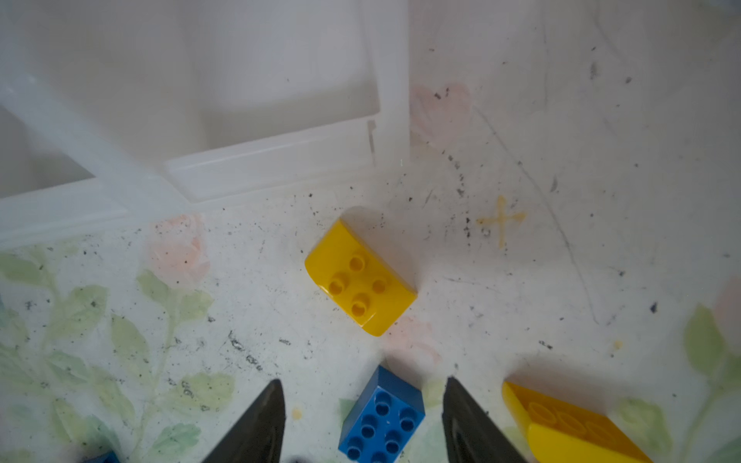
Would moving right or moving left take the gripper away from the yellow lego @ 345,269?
Right

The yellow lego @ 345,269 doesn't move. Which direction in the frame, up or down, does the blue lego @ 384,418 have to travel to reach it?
Up

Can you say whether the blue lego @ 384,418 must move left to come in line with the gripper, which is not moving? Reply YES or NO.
YES

